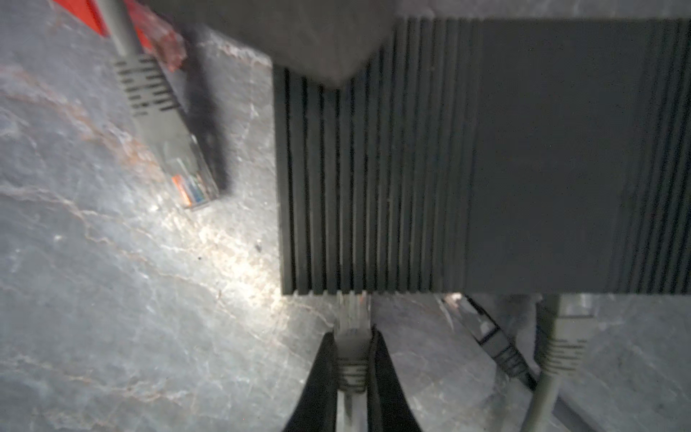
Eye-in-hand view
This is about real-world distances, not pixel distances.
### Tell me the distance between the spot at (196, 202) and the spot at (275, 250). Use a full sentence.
The distance of the spot at (196, 202) from the spot at (275, 250) is about 3.1 cm.

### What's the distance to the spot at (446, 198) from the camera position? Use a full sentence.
The photo places the spot at (446, 198) at a depth of 6.5 cm.

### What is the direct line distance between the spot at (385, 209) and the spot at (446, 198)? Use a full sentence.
A string stretched from the spot at (385, 209) to the spot at (446, 198) would measure 1.6 cm.

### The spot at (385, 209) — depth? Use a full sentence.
The spot at (385, 209) is at a depth of 6.4 cm.

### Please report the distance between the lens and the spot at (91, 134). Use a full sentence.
The spot at (91, 134) is at a depth of 8.8 cm.

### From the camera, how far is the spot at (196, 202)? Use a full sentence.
Along the camera's viewing axis, the spot at (196, 202) is 8.2 cm out.

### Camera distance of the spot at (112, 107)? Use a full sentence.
The distance between the lens and the spot at (112, 107) is 8.6 cm.

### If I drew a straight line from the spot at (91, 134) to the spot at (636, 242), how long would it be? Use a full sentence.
The 3D distance between the spot at (91, 134) and the spot at (636, 242) comes to 17.8 cm.

